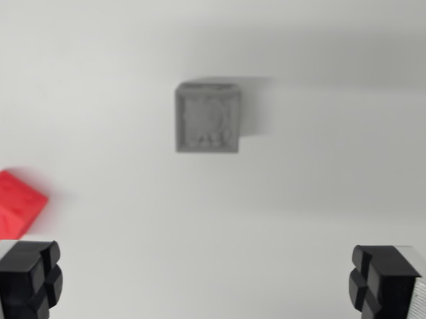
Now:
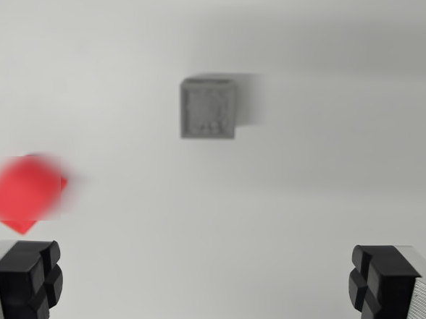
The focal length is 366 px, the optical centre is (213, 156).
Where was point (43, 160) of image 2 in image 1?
[21, 175]
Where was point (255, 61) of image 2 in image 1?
[261, 64]
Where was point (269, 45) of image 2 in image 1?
[278, 46]
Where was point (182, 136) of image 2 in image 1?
[178, 149]
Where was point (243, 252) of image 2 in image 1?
[246, 278]
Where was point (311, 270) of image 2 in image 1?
[324, 299]
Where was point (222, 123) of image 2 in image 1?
[224, 134]
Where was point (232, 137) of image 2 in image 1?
[236, 151]
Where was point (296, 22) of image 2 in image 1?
[308, 20]
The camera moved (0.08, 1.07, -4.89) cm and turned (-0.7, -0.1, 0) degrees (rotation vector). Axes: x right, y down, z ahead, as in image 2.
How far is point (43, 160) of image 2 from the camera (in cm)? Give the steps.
Same point in image 1: (21, 175)
Lens distortion: small
With the camera's turn undone = (21, 175) rotated by (0.7, 0.1, 0) degrees = (22, 171)
Shift in x = 22 − 43 = -21 px
Pixels from centre = 22 − 213 = -191 px
Depth = (focal length × move right − pixels from centre × move ahead) / shift = (366 × 0.08 − (-191) × (-4.89)) / (-21) = (29.28 − 933.99) / (-21) = -904.71 / (-21) = 43.1 cm
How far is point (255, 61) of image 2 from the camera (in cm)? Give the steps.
Same point in image 1: (261, 64)
Lens distortion: small
With the camera's turn undone = (261, 64) rotated by (0.7, 0.1, 0) degrees = (262, 59)
Shift in x = 262 − 255 = 7 px, too small to triangulate
Estimated depth ≈ 39.4 cm
